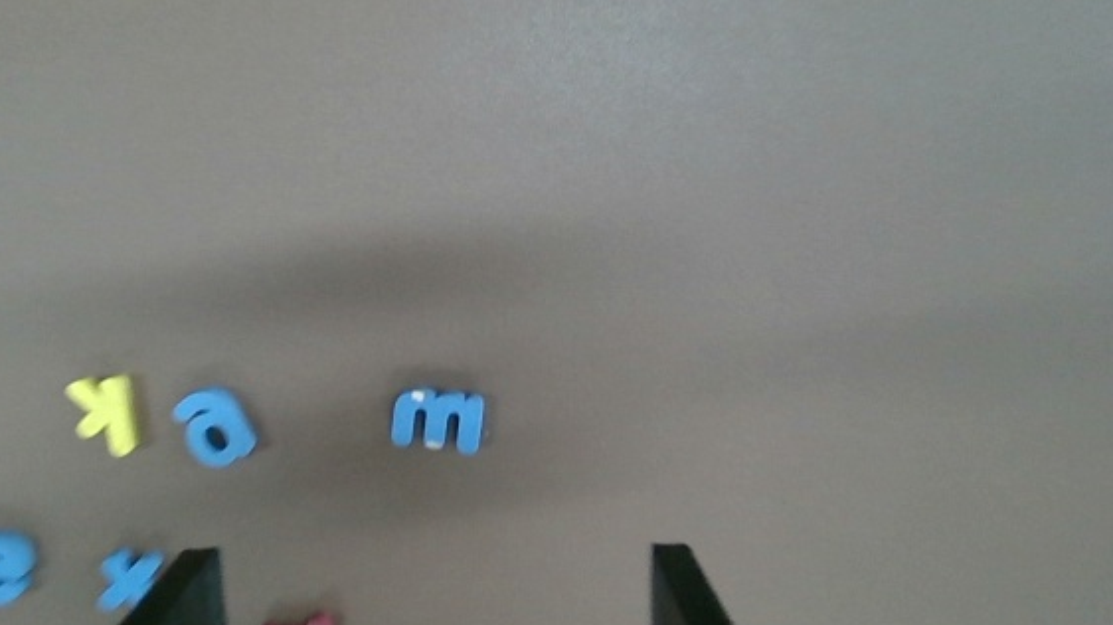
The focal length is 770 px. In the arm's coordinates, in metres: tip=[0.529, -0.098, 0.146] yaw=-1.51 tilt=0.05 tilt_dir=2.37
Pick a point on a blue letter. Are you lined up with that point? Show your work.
Blue letter: at (449, 406)
Spot straight below the gripper: (469, 374)
Gap right in the picture ≈ -0.008 m
Gap up in the picture ≈ -0.013 m
Picture right, in the arm's axes = (cos(yaw), sin(yaw)) = (cos(-1.51), sin(-1.51)) = (0.061, -0.998)
Picture up, in the arm's axes = (-sin(yaw), cos(yaw)) = (0.998, 0.061)
Move = gap right × picture right + gap up × picture up = -0.008 × (0.061, -0.998) + (-0.013) × (0.998, 0.061) = (-0.013, 0.007) m
New position = tip + move = (0.529, -0.098) + (-0.013, 0.007) = (0.516, -0.091) m
Distance to move = √((-0.013)² + 0.007²) = 0.015 m
Lined up (within 0.02 m)? 0.015 < 0.02, so yes
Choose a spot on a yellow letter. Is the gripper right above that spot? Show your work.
Yellow letter: at (107, 400)
Spot straight below the gripper: (469, 374)
Gap right in the picture ≈ -0.150 m
Gap up in the picture ≈ -0.008 m
Picture right, in the arm's axes = (cos(yaw), sin(yaw)) = (cos(-1.51), sin(-1.51)) = (0.061, -0.998)
Picture up, in the arm's axes = (-sin(yaw), cos(yaw)) = (0.998, 0.061)
Move = gap right × picture right + gap up × picture up = -0.150 × (0.061, -0.998) + (-0.008) × (0.998, 0.061) = (-0.017, 0.149) m
New position = tip + move = (0.529, -0.098) + (-0.017, 0.149) = (0.512, 0.051) m
Distance to move = √((-0.017)² + 0.149²) = 0.150 m
Lined up (within 0.02 m)? 0.150 ≥ 0.02, so no
